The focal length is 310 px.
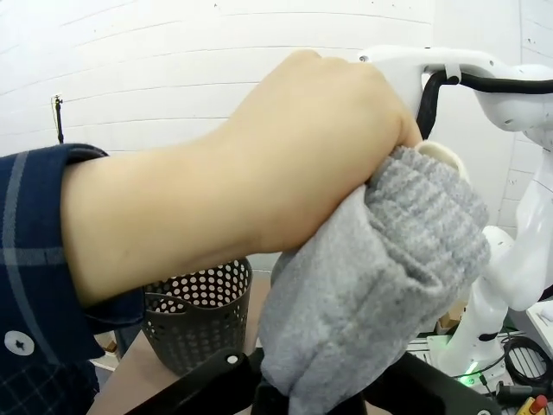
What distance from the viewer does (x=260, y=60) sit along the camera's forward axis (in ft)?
4.842

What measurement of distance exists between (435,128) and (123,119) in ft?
5.741

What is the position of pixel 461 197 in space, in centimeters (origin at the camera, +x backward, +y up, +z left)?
(-9.0, 0.5, -6.2)

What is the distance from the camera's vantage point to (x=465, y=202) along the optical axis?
3.54 inches

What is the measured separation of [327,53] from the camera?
1.427m

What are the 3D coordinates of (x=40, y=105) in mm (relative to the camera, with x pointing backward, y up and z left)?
(-1697, 756, 1680)

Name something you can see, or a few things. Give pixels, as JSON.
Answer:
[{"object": "grey knit", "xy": [380, 285]}]

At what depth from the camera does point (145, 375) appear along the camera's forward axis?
0.534m

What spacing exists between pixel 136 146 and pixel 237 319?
1522mm

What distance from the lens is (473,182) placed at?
1.492 meters

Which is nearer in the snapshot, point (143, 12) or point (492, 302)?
point (492, 302)

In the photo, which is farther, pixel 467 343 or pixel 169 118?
pixel 169 118

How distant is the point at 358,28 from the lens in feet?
4.453

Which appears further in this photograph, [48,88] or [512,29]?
[48,88]

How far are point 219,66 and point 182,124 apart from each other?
375mm

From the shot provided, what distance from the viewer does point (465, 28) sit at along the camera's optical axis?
4.059ft

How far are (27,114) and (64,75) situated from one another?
508 mm

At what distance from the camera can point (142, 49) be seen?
4.954 feet
